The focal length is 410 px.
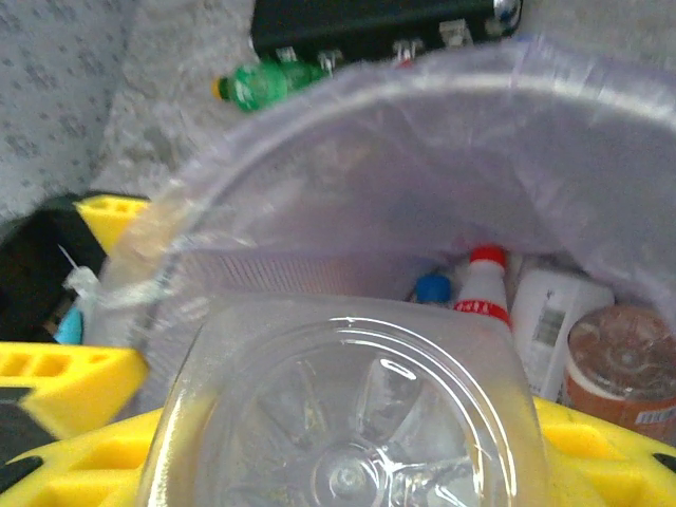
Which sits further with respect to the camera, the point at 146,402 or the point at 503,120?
the point at 146,402

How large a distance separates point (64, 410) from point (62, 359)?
0.064 feet

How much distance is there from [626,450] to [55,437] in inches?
6.67

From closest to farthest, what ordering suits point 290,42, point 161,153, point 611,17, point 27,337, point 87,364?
1. point 87,364
2. point 27,337
3. point 611,17
4. point 290,42
5. point 161,153

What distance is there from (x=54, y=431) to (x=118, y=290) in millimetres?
58

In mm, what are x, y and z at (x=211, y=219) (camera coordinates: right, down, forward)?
(-53, -14, 171)

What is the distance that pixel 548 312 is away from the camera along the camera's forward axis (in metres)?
0.29

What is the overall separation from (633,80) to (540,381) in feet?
0.77

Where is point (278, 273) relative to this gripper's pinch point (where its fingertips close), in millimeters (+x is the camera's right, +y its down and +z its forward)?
(-31, -26, 109)

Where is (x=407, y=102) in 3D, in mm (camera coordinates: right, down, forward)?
(23, -50, 137)

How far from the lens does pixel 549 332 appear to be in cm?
29.2

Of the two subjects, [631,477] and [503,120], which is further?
[503,120]

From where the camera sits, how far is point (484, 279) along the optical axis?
1.074 feet

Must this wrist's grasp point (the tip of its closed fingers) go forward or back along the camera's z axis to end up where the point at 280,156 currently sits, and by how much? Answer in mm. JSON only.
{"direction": "forward", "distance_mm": 66}

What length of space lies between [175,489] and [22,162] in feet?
2.63

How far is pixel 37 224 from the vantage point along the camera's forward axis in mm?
222

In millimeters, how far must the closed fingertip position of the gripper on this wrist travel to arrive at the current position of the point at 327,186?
105

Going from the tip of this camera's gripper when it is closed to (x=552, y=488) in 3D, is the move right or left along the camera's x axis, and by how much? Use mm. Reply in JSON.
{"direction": "right", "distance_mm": 29}

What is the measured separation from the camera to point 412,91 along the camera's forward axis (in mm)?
133

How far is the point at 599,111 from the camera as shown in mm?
119

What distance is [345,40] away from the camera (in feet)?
1.43

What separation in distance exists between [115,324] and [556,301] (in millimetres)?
277

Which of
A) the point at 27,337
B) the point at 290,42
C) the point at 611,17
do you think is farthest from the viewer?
the point at 290,42

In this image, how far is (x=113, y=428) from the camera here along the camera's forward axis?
0.07 m

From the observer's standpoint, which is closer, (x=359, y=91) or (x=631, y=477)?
(x=631, y=477)

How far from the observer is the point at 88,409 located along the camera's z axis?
0.493 ft

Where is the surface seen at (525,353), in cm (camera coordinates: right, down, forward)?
(13.6, 7.3, 30.1)
